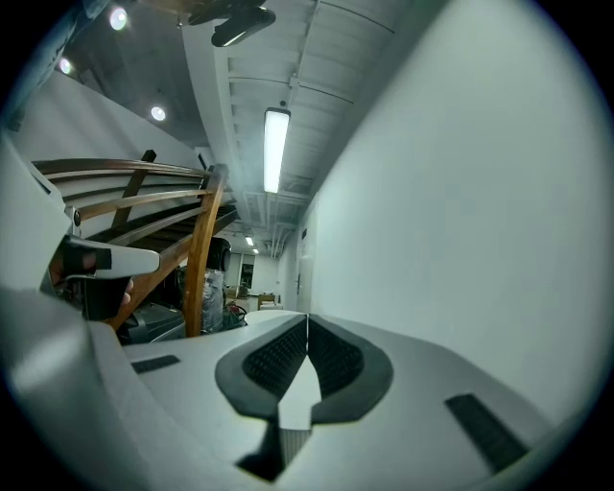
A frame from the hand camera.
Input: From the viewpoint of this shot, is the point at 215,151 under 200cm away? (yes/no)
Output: yes
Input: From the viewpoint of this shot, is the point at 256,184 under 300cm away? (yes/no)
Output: yes
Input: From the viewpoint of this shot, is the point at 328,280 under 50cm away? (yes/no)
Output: no
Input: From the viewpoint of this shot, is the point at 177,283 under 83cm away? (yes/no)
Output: no
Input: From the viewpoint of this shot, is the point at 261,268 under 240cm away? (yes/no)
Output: no
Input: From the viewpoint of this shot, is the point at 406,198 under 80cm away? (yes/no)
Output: yes
